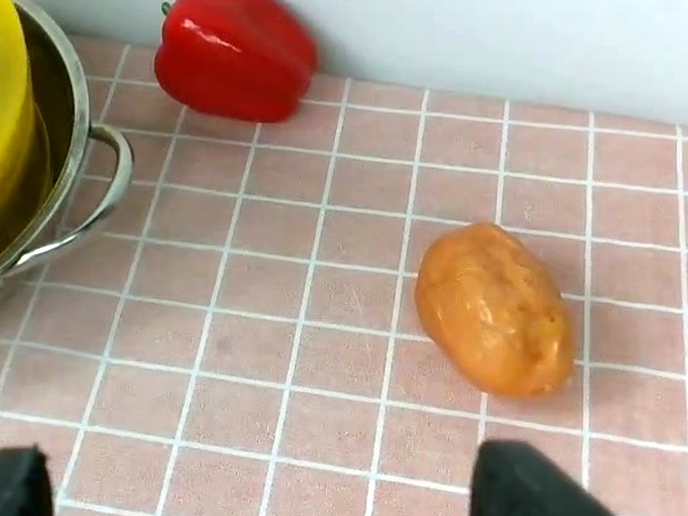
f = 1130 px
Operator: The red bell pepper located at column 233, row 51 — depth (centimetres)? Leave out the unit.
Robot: 63.4
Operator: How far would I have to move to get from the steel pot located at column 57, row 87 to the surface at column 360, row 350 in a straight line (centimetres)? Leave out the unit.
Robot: 21.8
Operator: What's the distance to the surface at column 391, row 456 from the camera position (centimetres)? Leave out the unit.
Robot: 55.3
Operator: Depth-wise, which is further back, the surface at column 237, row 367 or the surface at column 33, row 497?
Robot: surface at column 237, row 367
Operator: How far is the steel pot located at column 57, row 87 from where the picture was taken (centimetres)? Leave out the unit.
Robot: 60.6
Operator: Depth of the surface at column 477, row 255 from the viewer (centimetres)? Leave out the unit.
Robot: 55.5
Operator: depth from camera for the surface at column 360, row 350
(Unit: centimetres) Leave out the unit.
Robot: 58.8
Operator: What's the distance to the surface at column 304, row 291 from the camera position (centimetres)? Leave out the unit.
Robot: 60.9
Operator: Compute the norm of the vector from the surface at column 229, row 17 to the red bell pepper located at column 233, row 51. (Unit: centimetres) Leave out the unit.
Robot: 2.0
